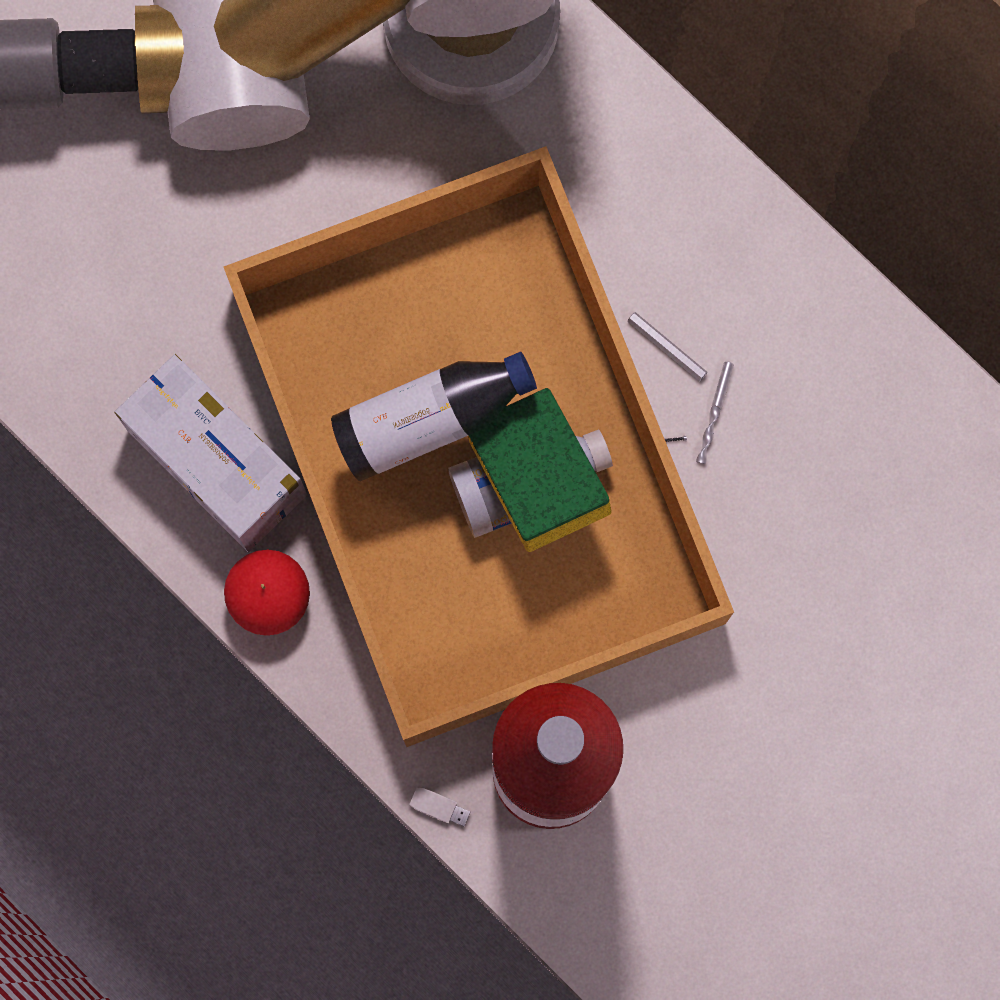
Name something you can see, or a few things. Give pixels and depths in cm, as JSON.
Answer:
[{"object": "box", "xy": [211, 452], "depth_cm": 199.3}, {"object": "bottle", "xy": [555, 754], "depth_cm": 172.3}]

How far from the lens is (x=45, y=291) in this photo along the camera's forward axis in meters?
2.091

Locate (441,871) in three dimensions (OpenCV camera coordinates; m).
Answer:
(-0.058, 0.370, 2.679)

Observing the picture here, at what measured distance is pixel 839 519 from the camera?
2063mm

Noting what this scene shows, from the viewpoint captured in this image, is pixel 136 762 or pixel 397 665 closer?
pixel 397 665

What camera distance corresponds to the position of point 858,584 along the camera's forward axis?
205.5 centimetres

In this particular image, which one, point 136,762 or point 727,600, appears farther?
point 136,762

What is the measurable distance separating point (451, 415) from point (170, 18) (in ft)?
1.222

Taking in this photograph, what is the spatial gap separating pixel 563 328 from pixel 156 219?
329mm

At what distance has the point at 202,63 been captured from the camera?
200.4 cm

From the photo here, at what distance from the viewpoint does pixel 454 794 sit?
6.655 feet

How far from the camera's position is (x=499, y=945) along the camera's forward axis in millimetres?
2667

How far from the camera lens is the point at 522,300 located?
2088mm

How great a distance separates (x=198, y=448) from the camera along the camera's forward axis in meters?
1.993

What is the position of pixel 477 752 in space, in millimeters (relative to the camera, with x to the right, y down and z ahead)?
(-17, 191, 2034)

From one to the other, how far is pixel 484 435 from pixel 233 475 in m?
0.188

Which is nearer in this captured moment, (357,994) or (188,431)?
(188,431)

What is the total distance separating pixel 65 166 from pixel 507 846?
63.2 centimetres
